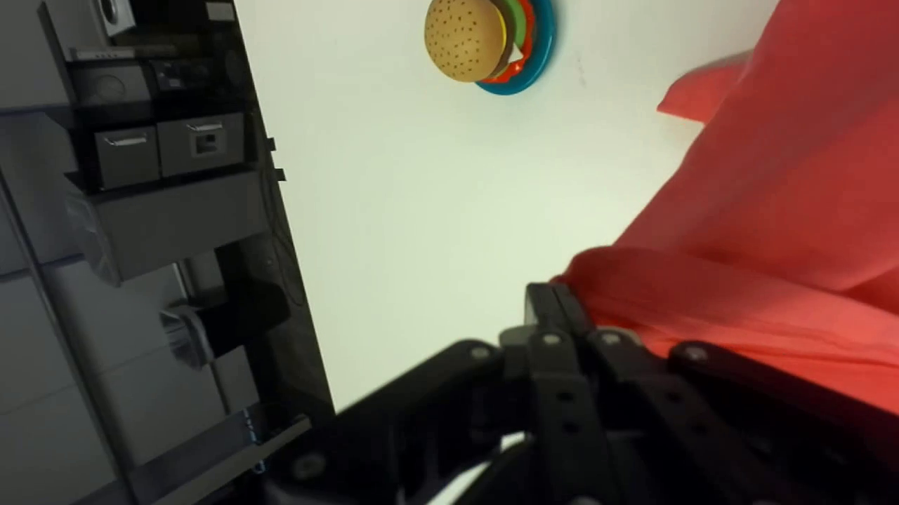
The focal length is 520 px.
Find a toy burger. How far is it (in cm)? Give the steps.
Position in the image: (488, 36)
Endpoints: (426, 47), (551, 47)
Size in pixels = 551 − 426 = 125 px
Physical size ≈ 9.3 cm
Depth = focal length × physical size ÷ size in pixels = 520 × 9.3 ÷ 125 = 38.7 cm
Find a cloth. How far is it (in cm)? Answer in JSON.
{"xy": [797, 299], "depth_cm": 15.2}
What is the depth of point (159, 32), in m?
1.830
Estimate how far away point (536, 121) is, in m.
0.424
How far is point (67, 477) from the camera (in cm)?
210.4
